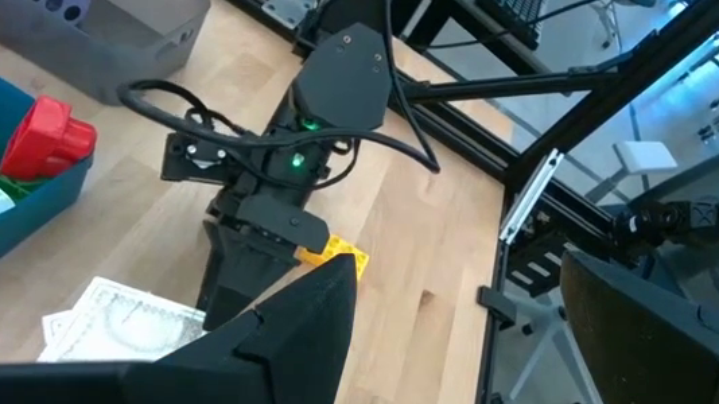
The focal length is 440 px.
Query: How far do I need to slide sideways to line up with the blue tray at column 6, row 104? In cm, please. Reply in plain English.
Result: The side offset from the fingertips to the blue tray at column 6, row 104 works out to 31.9 cm left.
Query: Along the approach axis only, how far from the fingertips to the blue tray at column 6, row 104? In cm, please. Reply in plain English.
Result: Along where the gripper points, the separation between its tips and the blue tray at column 6, row 104 is 23.0 cm.
